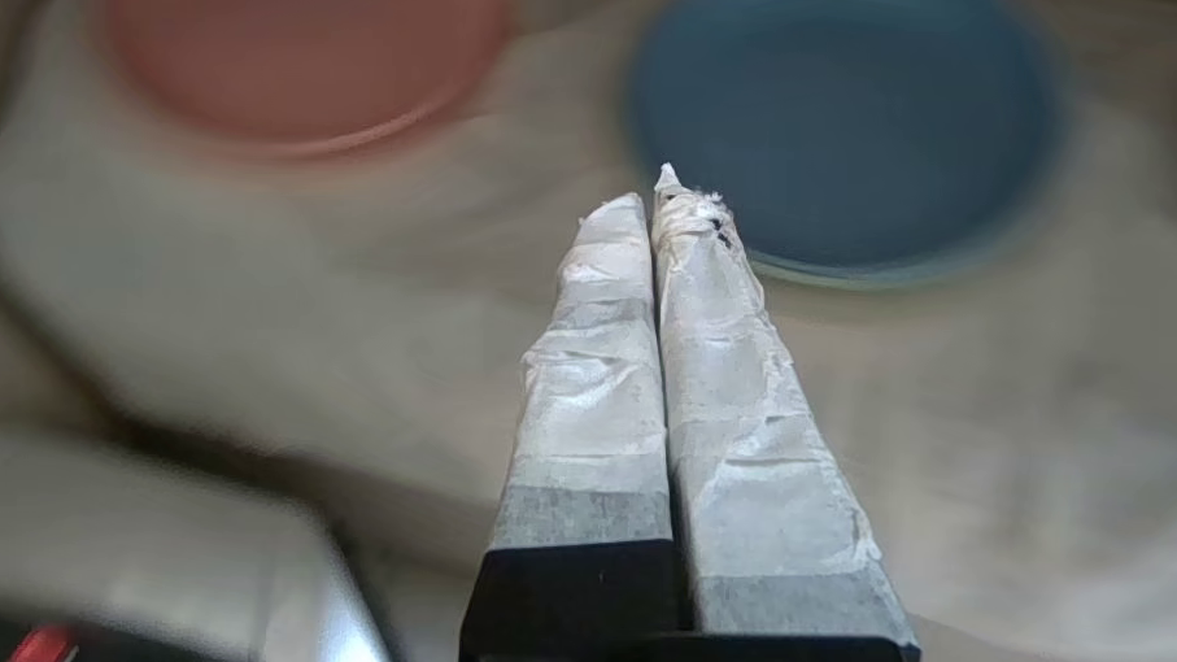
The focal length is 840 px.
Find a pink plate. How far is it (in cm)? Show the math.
Position in the image: (304, 4)
Edge pixels: (100, 22), (513, 8)
Apparent size = sqrt((513 - 100)^2 + (22 - 8)^2) = 413 px
True size ≈ 19.3 cm
Distance from the camera = focal length * true size / apparent size = 840 * 19.3 / 413 = 39.3 cm
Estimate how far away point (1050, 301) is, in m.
0.31
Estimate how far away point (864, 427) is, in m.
0.33
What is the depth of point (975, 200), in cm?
33.5
